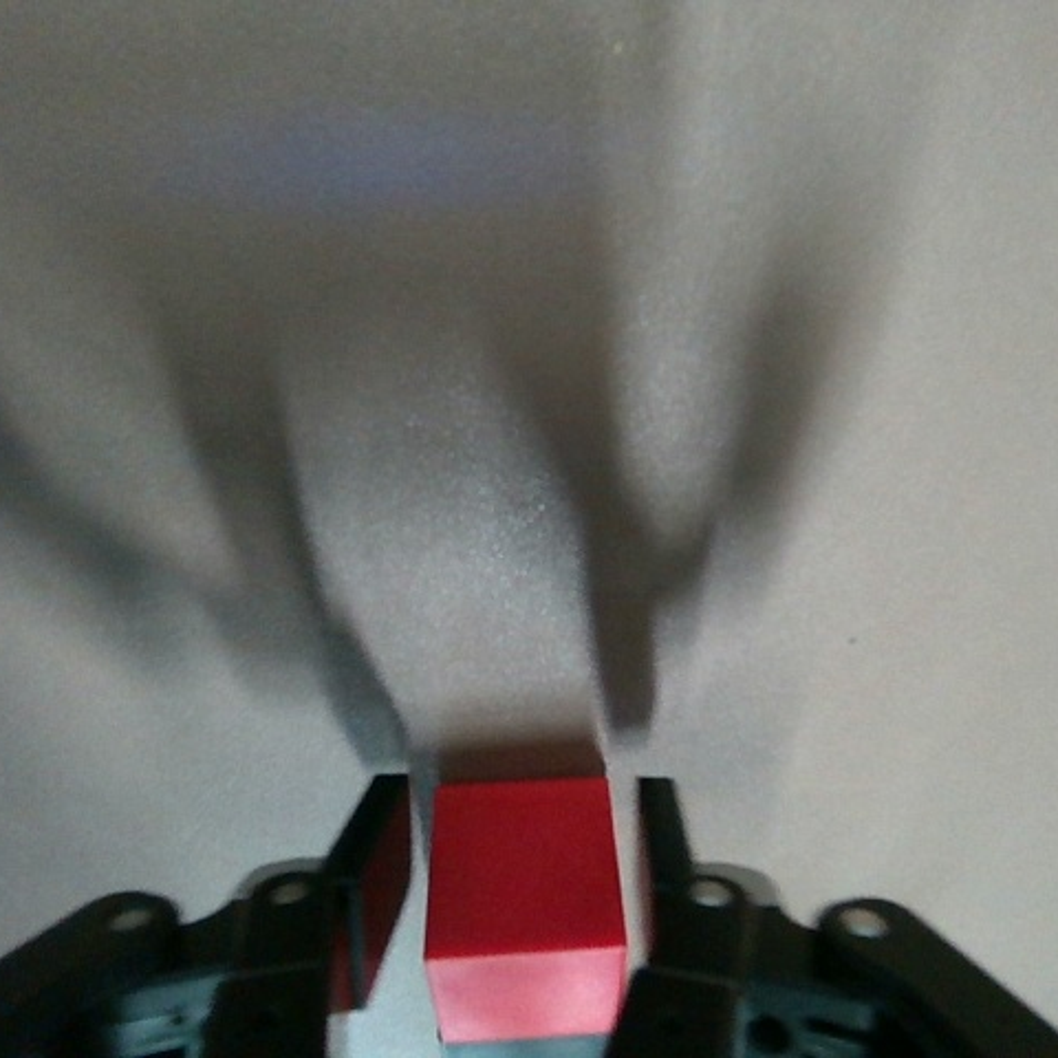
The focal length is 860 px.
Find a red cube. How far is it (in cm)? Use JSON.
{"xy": [527, 935], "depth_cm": 13.9}
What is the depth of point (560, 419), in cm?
11.5
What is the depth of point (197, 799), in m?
0.16
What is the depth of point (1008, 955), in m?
0.22
